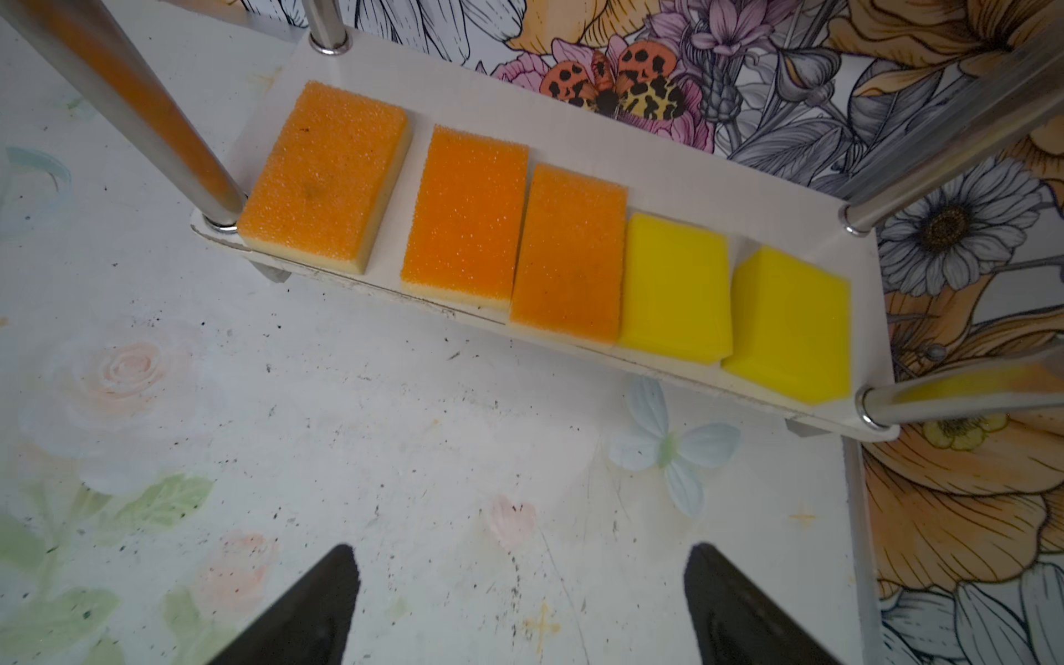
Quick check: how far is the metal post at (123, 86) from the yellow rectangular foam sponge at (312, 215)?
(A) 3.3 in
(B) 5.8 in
A
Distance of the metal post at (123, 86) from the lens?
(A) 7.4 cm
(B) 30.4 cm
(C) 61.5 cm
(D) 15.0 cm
D
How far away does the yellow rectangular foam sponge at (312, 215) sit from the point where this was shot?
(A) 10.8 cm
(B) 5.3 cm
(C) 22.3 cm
C
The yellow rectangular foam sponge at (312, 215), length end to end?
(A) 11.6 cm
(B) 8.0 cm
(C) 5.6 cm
A
